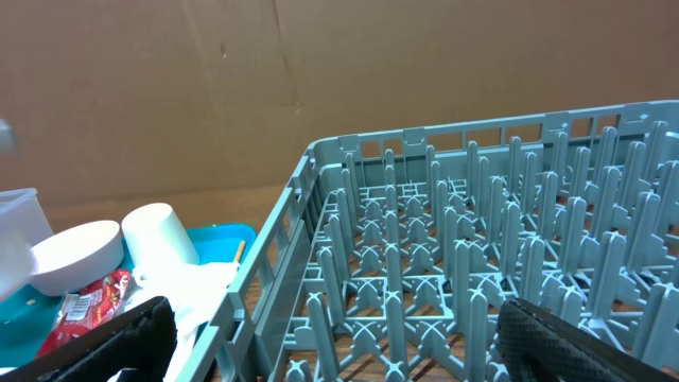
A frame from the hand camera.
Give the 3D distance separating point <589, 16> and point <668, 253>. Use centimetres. 34.7 centimetres.
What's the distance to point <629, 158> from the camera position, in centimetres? 37.1 centimetres.
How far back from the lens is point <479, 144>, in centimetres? 49.4 centimetres.
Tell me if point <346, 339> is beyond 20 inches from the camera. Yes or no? No.
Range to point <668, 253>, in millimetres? 337 millimetres.
